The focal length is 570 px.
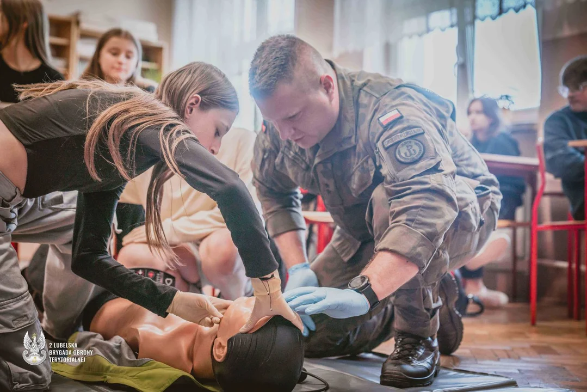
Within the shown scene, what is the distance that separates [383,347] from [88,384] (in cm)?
114

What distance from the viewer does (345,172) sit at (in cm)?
166

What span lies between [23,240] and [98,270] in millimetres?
417

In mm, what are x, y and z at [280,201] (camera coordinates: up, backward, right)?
(-17, -1885, -42)

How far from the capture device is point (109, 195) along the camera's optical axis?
149 centimetres

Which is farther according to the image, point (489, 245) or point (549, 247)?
point (549, 247)

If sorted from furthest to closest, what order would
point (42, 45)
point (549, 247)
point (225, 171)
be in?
point (549, 247)
point (42, 45)
point (225, 171)

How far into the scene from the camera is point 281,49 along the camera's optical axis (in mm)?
1533

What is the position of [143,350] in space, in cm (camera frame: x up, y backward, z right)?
(-40, -148, -39)

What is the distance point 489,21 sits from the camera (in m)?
3.89

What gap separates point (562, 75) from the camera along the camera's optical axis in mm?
3072

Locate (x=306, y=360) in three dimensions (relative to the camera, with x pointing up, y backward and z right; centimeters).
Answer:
(-51, -177, 4)

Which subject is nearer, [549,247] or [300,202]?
[300,202]

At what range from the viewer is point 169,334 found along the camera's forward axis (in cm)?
147

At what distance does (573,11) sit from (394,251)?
2879 millimetres

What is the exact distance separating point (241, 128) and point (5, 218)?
112 cm

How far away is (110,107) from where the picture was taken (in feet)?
4.01

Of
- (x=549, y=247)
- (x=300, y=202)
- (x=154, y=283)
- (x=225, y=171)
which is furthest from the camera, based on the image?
(x=549, y=247)

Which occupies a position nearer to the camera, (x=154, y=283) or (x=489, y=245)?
(x=154, y=283)

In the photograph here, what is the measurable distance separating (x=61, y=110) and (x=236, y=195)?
0.47m

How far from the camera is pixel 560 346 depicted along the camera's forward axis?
7.09 ft

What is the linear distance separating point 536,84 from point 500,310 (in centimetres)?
156

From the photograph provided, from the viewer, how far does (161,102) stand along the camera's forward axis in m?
1.33
